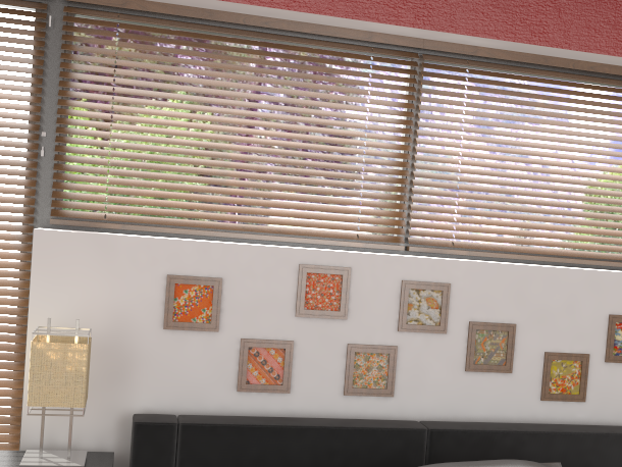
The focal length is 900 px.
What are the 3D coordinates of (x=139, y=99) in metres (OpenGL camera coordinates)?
(-0.66, 0.52, -3.59)

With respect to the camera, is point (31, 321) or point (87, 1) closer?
point (31, 321)

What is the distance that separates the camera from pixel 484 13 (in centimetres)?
365

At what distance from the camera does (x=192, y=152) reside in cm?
362

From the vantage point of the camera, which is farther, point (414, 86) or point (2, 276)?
point (414, 86)

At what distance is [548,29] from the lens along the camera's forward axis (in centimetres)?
370

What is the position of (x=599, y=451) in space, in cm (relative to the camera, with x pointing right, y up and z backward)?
(114, -86, -347)

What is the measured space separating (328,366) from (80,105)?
1.38 m

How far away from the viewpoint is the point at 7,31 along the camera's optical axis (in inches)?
137

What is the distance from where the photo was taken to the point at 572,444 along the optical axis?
3.45 meters

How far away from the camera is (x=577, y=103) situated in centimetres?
392

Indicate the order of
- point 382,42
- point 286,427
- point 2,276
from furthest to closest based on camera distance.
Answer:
point 382,42 > point 2,276 > point 286,427

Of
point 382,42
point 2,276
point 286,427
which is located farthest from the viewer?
point 382,42

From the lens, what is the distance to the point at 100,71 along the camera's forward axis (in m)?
3.54

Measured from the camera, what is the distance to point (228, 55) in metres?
3.65

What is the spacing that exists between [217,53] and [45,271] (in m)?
1.11

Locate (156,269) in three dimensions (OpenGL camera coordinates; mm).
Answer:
(-560, -133, -3328)

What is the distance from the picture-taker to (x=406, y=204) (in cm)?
383

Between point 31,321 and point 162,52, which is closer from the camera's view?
point 31,321

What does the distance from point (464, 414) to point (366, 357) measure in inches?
18.7

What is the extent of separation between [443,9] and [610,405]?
176 centimetres

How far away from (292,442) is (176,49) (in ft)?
5.19

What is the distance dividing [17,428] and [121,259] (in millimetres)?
821
